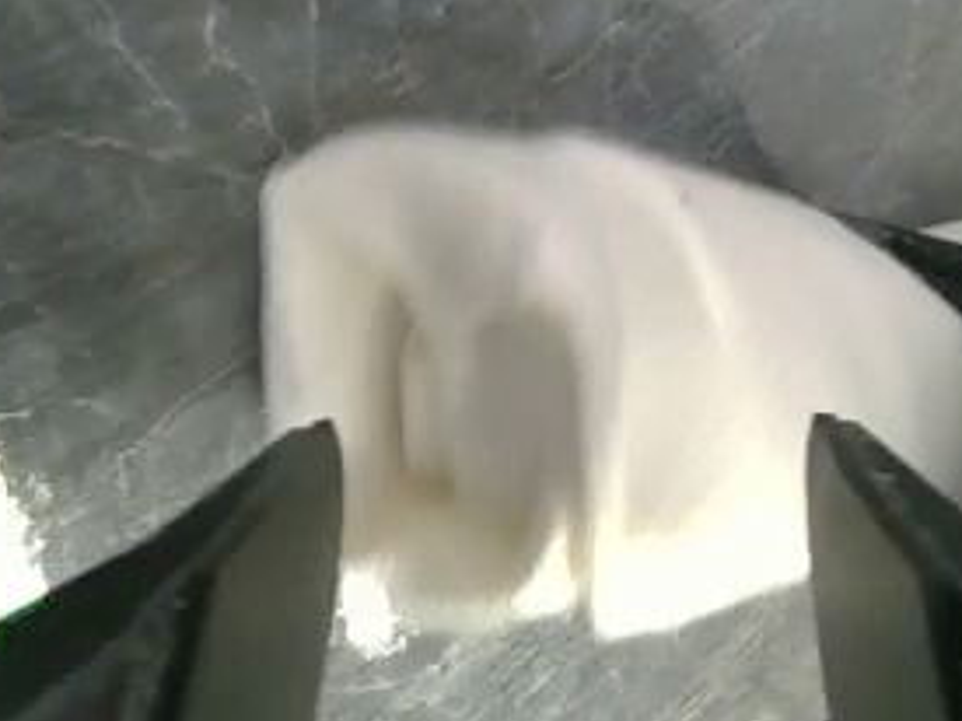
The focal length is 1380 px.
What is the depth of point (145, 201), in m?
0.143
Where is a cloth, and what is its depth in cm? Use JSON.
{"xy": [571, 344], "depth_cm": 15.5}
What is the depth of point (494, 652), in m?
0.236
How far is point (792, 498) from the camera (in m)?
0.186
